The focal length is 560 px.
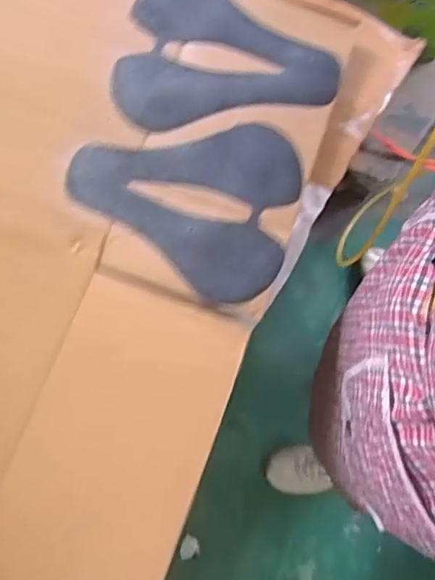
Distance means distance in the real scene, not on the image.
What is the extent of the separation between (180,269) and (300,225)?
0.455 feet

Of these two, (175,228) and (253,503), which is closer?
(175,228)

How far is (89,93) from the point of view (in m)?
0.64

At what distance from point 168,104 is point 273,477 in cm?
87.0

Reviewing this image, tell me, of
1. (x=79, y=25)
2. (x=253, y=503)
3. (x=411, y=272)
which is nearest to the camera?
(x=411, y=272)

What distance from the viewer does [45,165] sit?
0.62 metres

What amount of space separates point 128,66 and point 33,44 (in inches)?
4.74

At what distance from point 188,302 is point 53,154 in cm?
22.7

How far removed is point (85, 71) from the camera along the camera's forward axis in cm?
64.1

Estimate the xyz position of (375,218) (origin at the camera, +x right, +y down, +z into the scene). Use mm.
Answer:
(358, -164, 1241)

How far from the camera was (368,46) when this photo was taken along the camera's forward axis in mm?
612

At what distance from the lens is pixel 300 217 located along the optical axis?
60.8 cm

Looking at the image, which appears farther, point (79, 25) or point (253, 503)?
point (253, 503)

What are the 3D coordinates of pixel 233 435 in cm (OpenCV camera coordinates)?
(3.9, 31.0, 131.5)

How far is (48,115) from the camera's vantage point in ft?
2.08

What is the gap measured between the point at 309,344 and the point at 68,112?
83.0 cm

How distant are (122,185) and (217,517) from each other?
93.3 centimetres

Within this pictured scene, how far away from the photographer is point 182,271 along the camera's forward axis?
1.960 ft

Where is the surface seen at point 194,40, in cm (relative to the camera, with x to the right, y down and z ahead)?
(-2.8, -28.4, 60.5)

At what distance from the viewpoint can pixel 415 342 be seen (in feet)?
1.32

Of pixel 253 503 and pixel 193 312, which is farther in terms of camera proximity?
pixel 253 503

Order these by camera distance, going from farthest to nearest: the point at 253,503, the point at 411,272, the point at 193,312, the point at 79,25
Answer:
the point at 253,503 → the point at 79,25 → the point at 193,312 → the point at 411,272

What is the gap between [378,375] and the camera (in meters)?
0.47
